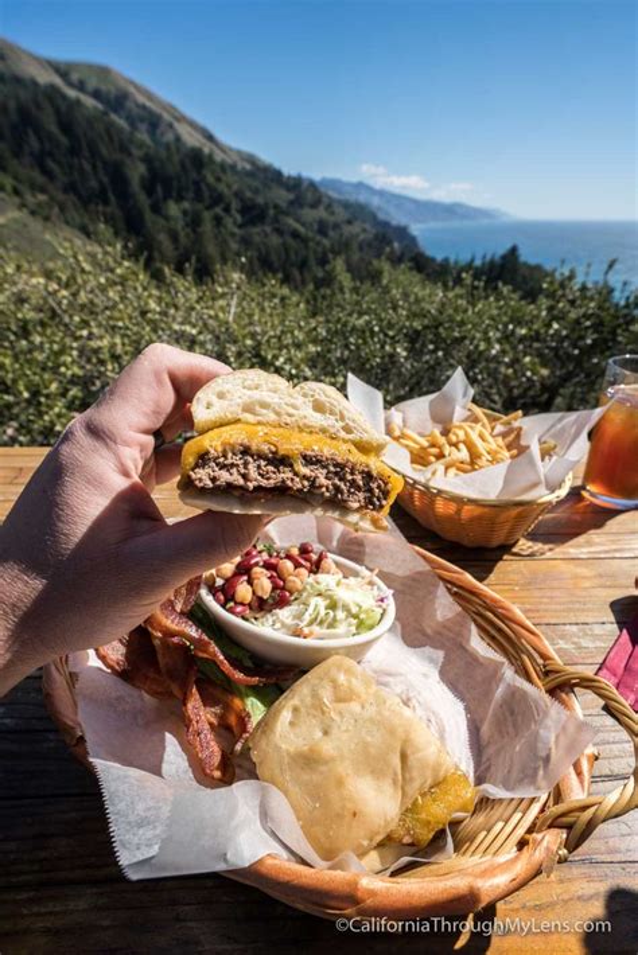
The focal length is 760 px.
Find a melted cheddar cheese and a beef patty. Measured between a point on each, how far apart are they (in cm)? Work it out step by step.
Melted cheddar cheese: pixel (286, 448), depth ~ 36.0 cm
Beef patty: pixel (291, 478), depth ~ 35.5 cm
Difference across the image ~ 1.4 cm
Depth difference = 36.0 - 35.5 = 0.5 cm
Total distance = sqrt(difference across the image**2 + depth difference**2) = sqrt(1.4**2 + 0.5**2) = 1.5 cm
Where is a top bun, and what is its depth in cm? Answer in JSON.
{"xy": [281, 408], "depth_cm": 37.7}
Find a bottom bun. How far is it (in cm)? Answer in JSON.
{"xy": [281, 509], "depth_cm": 34.4}
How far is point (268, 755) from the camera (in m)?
0.317
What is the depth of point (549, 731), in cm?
33.1
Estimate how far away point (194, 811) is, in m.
0.280
